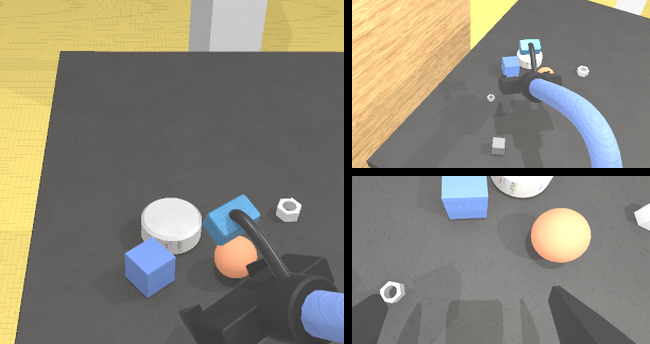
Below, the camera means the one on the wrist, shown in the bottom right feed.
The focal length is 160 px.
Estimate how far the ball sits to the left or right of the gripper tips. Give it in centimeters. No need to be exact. 8 cm right.
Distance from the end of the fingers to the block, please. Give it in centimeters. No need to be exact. 11 cm in a straight line.
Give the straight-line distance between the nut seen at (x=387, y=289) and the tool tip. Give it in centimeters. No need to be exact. 12 cm.
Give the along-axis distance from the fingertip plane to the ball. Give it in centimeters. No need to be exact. About 6 cm.
